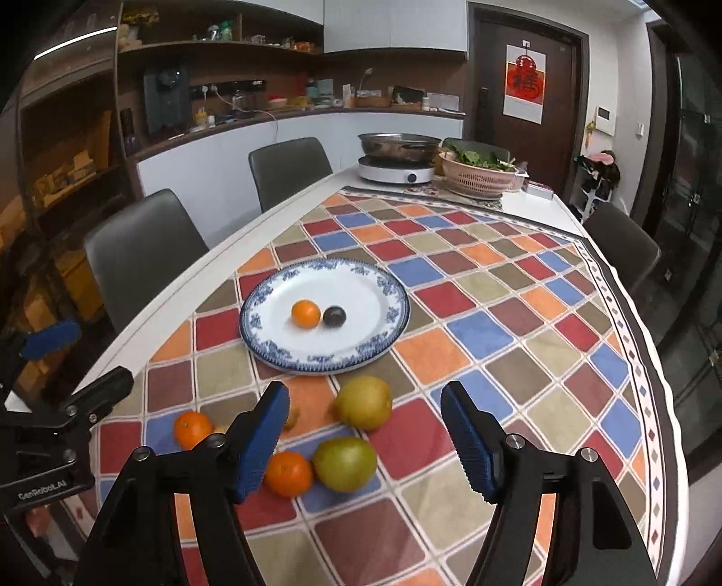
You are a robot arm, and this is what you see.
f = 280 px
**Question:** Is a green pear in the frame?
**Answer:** yes

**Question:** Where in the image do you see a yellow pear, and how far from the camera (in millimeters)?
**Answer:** <364, 402>, 219mm

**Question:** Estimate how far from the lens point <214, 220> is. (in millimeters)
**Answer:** 1014

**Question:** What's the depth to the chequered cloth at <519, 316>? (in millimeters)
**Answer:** 355

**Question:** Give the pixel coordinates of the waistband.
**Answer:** waistband not visible

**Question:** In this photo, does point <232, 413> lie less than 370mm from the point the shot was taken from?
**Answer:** yes

